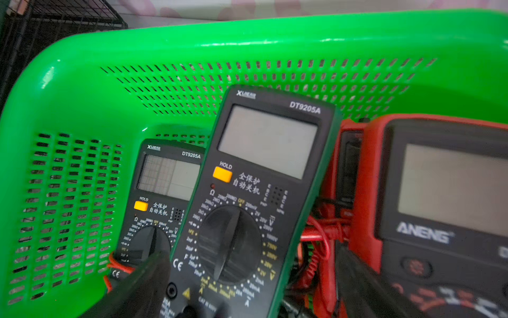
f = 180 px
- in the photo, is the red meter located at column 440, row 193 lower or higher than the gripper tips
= higher
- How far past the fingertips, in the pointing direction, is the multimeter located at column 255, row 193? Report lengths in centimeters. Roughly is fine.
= 3
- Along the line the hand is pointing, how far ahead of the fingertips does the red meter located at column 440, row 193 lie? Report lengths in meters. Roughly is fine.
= 0.01
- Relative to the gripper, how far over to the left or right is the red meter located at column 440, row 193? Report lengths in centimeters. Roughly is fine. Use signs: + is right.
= +9
